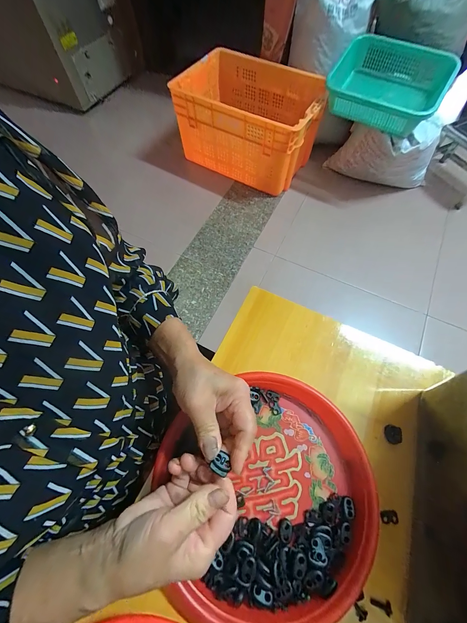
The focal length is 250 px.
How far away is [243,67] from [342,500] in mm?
1530

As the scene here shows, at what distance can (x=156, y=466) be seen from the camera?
11.03 inches

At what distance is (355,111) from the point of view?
99.0cm

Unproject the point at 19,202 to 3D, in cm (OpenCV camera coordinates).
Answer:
(-14.2, -7.3, 17.0)

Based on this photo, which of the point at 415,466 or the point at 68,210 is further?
the point at 415,466

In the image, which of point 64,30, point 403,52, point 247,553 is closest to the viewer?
point 247,553

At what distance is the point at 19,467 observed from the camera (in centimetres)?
18.0

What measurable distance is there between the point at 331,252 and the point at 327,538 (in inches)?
56.10

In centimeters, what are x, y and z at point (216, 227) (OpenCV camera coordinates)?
(-7.5, -37.7, 114.2)

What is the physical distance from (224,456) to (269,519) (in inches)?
4.50

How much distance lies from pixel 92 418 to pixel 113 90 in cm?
194.4

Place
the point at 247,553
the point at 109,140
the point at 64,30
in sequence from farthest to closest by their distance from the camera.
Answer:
1. the point at 109,140
2. the point at 64,30
3. the point at 247,553

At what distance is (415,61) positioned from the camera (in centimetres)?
103.8

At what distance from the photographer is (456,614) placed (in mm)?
240

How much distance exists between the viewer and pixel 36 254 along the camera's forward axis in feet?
0.592

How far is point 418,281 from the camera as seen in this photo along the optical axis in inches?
54.05

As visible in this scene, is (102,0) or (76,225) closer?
(76,225)

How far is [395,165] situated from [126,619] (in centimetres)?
152.6

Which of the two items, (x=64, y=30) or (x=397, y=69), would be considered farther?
(x=64, y=30)

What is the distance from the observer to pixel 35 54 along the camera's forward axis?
1.255 meters

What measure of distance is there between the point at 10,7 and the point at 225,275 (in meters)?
1.509

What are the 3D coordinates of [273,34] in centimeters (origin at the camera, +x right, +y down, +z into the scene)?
(16.6, -116.5, 107.4)

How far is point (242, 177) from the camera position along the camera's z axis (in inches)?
47.55
